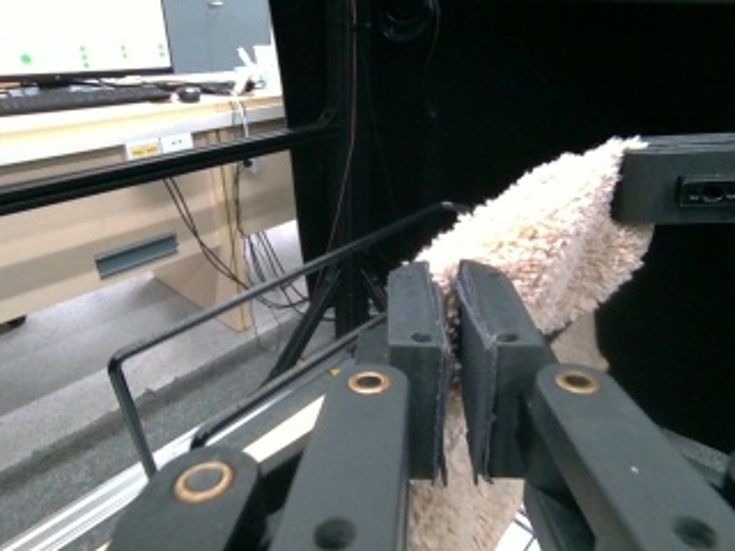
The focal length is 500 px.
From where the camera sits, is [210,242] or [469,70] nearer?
[469,70]

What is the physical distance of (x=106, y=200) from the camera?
1.238 meters

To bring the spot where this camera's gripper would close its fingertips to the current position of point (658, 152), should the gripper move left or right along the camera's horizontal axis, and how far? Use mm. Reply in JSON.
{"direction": "right", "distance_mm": 74}

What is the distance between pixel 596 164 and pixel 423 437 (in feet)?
0.377

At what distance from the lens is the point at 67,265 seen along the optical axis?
1.231 metres

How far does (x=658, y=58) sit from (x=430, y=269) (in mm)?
1019

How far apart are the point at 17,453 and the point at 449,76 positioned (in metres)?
1.389

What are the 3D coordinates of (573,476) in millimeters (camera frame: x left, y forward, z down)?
(-25, 58, 24)

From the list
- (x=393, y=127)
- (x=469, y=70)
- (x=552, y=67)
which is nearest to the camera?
(x=552, y=67)

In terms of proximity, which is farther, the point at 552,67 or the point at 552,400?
the point at 552,67

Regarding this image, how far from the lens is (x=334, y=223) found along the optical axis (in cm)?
138.2

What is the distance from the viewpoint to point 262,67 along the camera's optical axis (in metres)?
1.568

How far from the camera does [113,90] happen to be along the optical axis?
1.367 meters

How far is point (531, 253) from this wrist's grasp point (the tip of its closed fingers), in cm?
3.6

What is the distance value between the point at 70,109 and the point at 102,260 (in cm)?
37.3

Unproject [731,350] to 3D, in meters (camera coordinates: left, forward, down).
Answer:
(-0.765, 1.001, 0.157)

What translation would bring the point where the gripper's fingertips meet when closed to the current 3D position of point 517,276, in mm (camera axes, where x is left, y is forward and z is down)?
(-24, 15, -7)

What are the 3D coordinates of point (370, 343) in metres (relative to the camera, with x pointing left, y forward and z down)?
(-0.001, 0.089, 0.012)

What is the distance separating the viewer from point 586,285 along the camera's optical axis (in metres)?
0.157

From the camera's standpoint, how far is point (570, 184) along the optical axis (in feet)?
0.492

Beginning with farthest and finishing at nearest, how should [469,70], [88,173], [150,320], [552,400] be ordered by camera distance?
[150,320] > [469,70] > [88,173] > [552,400]

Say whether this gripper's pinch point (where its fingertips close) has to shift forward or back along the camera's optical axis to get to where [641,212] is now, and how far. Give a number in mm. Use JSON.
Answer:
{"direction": "forward", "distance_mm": 42}

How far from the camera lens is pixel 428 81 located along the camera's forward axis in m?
1.248

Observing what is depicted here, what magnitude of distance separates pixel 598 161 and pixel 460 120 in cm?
114.3

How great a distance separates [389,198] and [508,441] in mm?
1353

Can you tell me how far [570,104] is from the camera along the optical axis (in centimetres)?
103.5
